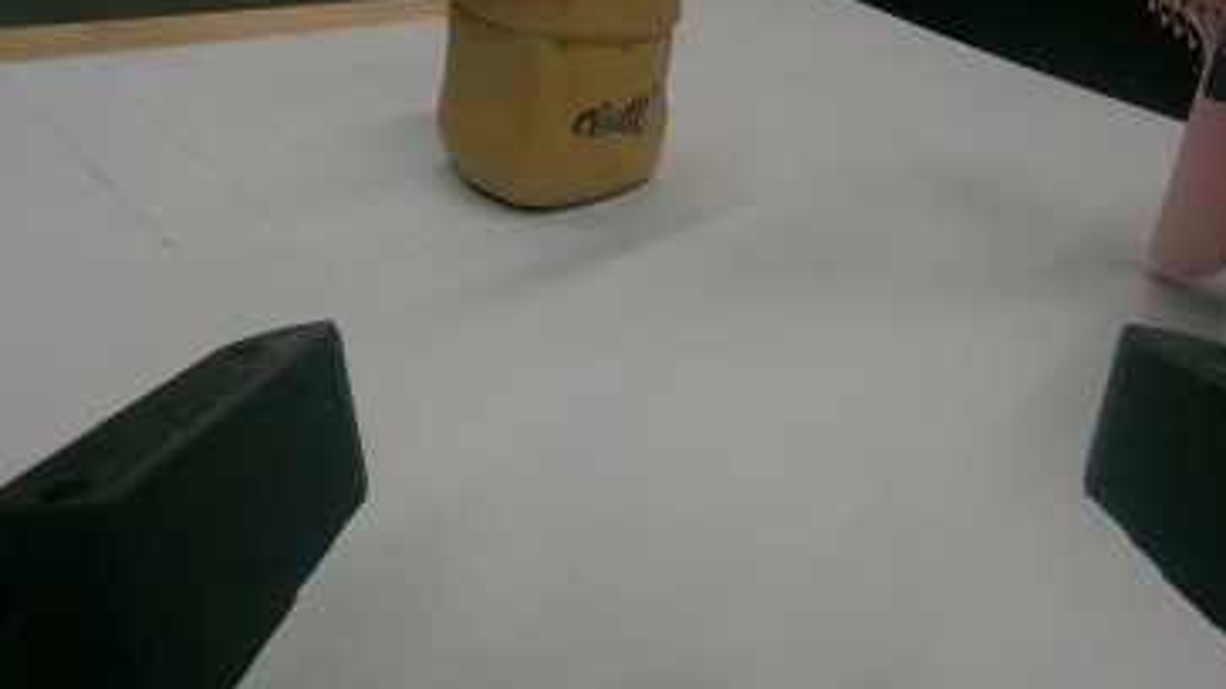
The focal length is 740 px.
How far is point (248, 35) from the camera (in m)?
0.354
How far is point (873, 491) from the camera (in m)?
0.186
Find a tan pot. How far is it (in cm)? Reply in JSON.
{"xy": [555, 55], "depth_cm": 23.0}
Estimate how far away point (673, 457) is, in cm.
18.5
